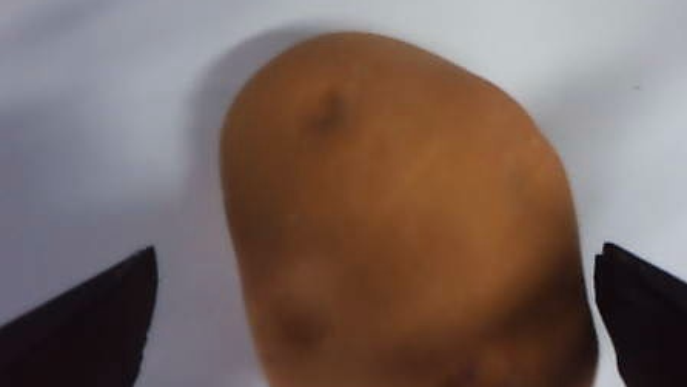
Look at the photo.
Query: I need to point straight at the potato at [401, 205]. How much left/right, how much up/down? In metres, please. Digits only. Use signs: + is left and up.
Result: (-0.004, 0.018)
